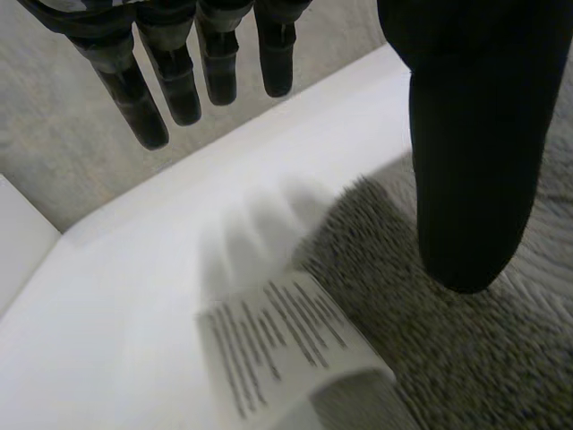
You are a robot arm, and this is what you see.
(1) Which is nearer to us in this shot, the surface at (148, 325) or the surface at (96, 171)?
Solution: The surface at (148, 325)
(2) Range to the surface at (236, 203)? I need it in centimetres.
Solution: 30.3 cm
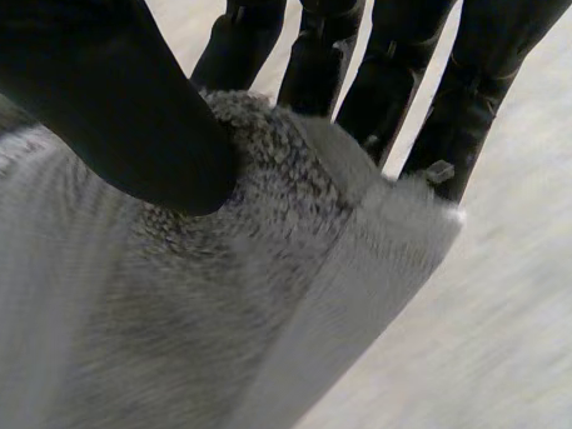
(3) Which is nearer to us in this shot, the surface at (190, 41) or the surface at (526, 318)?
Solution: The surface at (526, 318)
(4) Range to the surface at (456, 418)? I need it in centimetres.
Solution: 53.2 cm
